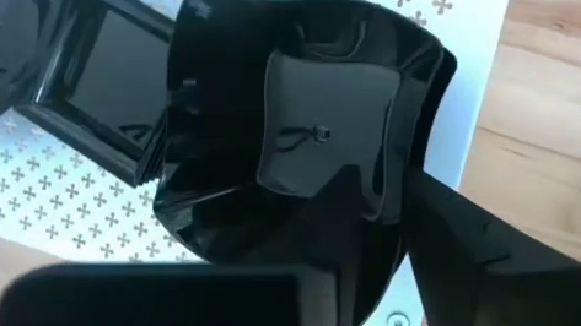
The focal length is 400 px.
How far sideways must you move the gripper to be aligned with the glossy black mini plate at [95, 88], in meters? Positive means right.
-0.115
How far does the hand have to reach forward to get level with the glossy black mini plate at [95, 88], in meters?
0.065
